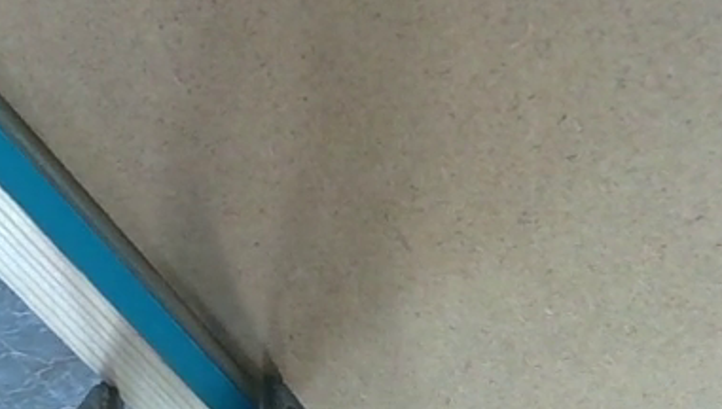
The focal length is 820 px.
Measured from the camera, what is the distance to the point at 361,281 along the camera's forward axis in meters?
0.14

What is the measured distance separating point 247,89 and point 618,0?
49 mm

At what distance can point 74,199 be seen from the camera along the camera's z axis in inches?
5.40

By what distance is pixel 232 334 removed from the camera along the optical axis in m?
0.15

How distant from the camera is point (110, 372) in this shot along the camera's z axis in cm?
15.3

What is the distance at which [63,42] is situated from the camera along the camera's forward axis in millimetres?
121

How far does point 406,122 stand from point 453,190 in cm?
1.4

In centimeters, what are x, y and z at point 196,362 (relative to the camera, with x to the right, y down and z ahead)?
(-3.1, 3.0, 15.1)

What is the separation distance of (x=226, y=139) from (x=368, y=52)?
0.03 m

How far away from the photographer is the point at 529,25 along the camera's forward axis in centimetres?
11.1

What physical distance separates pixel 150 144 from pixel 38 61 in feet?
0.07

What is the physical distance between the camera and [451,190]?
0.13 meters

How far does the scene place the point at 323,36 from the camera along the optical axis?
0.381 ft

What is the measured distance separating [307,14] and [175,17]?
0.02 m

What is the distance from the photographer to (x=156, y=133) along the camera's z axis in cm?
12.9

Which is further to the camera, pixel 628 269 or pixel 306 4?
pixel 628 269

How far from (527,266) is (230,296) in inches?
2.03

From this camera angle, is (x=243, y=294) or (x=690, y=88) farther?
(x=243, y=294)

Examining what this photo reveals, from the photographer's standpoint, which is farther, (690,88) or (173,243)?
(173,243)

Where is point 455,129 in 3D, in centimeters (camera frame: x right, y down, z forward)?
(1.3, -1.0, 12.2)

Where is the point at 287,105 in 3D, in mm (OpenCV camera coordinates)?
(-11, -15, 123)
